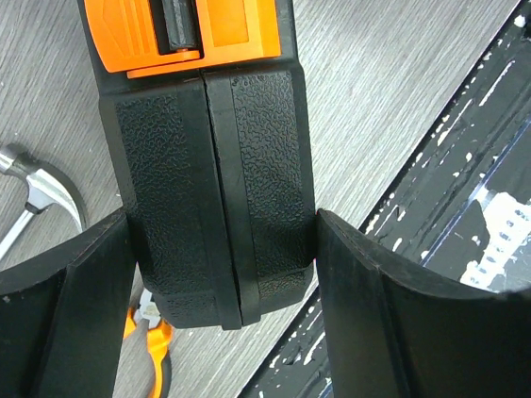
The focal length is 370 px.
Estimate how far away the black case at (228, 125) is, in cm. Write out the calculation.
Actual size ≈ 6.5 cm
Edges: (107, 143), (306, 115)
Size in pixels = √((306 - 107)² + (143 - 115)²) = 201 px
Depth = focal length · actual size / size in pixels = 370 · 6.5 / 201 = 12.0 cm
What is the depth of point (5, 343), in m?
0.060
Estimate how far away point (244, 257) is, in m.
0.128
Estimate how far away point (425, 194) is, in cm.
29.0
